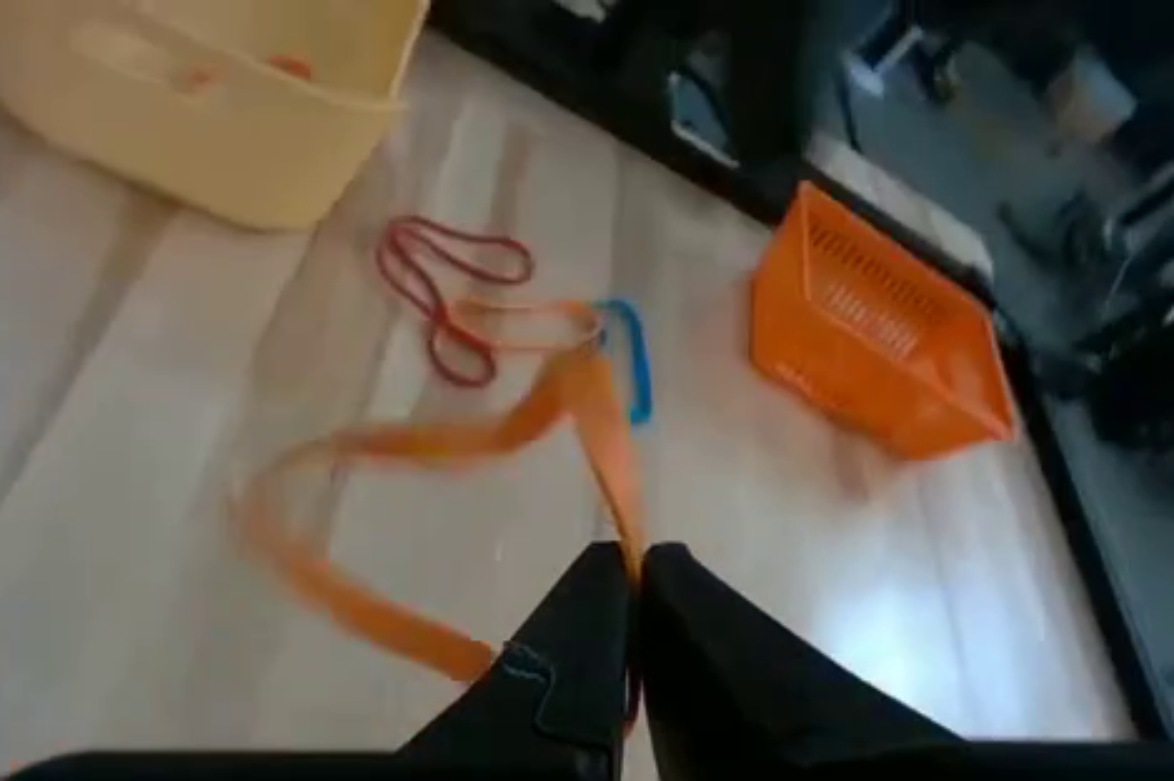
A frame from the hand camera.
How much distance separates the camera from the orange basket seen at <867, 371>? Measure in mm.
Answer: roughly 417 mm
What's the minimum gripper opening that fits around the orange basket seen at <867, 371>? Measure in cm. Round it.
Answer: roughly 16 cm
